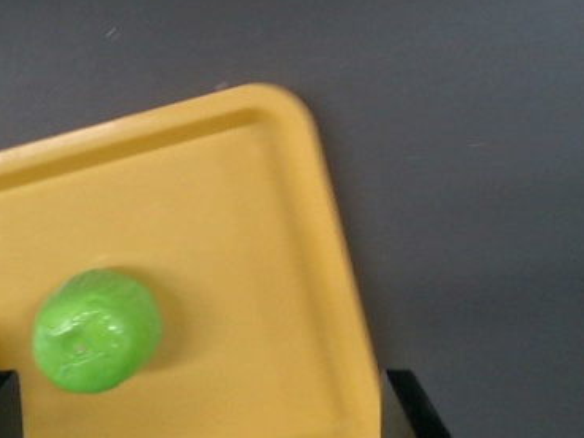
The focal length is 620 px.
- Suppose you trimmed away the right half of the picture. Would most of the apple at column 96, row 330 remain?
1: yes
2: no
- 1
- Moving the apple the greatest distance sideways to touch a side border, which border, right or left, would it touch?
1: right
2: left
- 1
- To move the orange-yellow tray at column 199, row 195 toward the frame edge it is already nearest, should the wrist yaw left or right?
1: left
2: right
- 2
